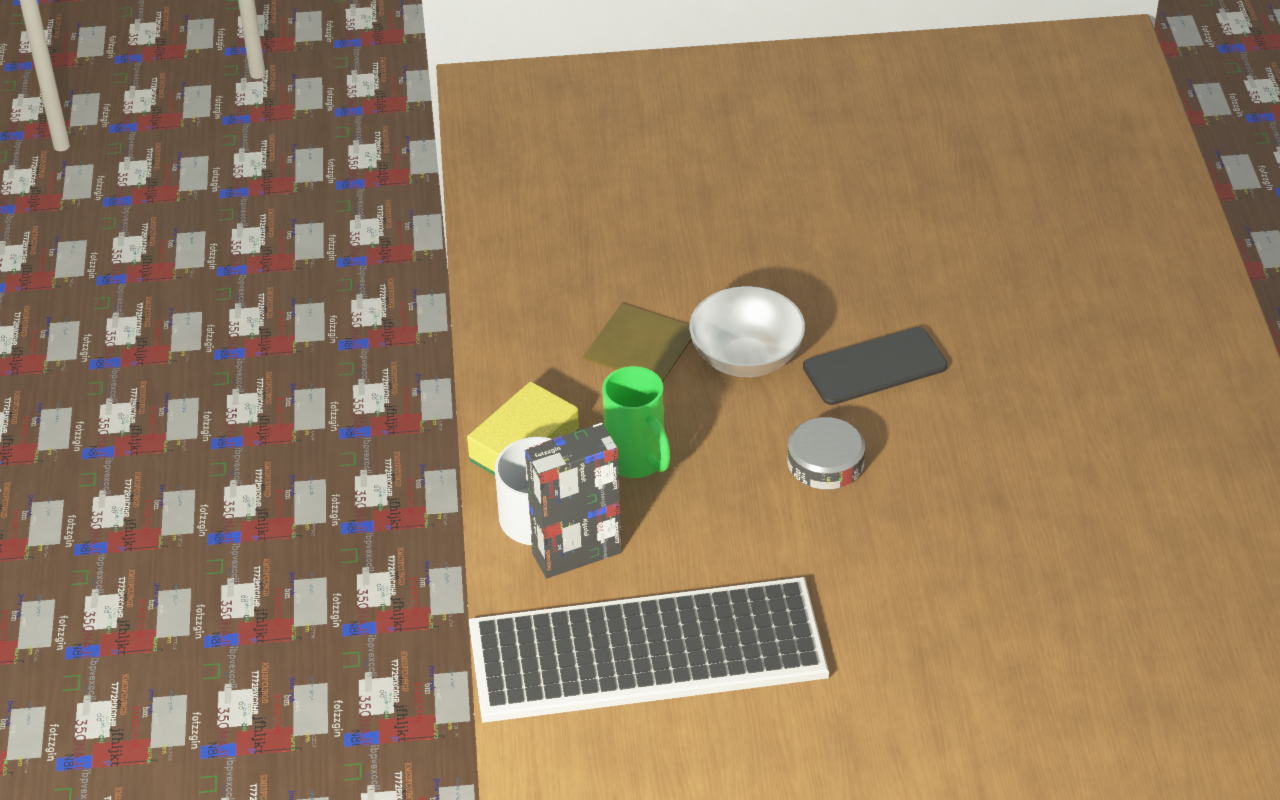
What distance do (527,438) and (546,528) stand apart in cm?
13.4

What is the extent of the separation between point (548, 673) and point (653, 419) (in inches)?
12.44

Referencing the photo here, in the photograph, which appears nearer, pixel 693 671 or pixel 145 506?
pixel 693 671

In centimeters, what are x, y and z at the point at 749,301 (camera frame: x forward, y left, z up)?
(300.8, -12.8, 11.5)

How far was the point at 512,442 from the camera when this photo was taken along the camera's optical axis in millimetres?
2841

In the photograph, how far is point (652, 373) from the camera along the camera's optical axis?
2.816 m

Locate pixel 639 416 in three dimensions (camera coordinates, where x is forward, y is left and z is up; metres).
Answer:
(2.787, 0.001, -0.018)

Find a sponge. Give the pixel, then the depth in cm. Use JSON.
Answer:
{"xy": [521, 423], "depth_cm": 286.1}

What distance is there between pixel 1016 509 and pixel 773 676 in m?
0.364

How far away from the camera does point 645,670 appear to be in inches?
104.03

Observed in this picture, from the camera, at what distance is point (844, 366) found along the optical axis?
296.1 centimetres

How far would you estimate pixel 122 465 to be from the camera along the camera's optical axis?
3.987 metres

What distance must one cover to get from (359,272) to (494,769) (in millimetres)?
1835

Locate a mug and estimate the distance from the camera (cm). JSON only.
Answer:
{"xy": [636, 421], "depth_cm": 279.2}

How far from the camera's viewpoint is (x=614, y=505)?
271.9 centimetres

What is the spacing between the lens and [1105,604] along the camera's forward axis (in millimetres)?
2715

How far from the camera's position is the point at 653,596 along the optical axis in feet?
8.909

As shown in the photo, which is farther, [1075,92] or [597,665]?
[1075,92]

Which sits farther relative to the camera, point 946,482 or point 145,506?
point 145,506
